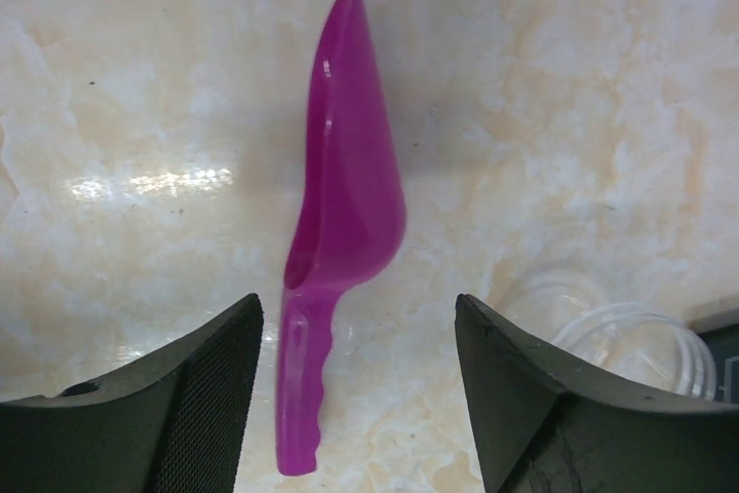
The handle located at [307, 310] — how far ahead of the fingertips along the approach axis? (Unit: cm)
1.9 centimeters.
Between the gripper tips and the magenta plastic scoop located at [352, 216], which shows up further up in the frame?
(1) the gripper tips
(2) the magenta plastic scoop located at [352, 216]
(2) the magenta plastic scoop located at [352, 216]
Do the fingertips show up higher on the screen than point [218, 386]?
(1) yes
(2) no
(1) yes
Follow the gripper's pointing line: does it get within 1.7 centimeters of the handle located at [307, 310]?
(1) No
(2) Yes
(1) No
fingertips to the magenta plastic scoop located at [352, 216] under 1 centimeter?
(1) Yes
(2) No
(2) No
